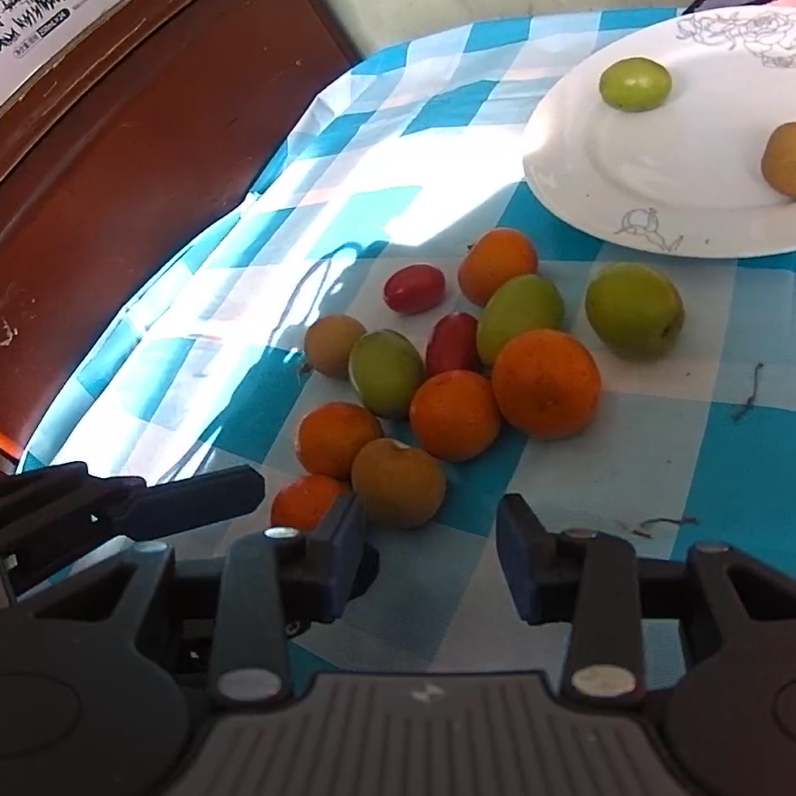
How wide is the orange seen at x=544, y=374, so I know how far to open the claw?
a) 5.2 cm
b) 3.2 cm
b)
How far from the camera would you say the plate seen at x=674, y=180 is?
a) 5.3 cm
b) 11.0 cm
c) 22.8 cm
c)
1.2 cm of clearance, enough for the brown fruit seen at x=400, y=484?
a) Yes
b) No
b)
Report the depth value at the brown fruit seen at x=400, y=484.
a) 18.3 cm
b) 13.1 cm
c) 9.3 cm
a)
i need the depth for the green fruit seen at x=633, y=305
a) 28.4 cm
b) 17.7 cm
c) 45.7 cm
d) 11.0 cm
b)
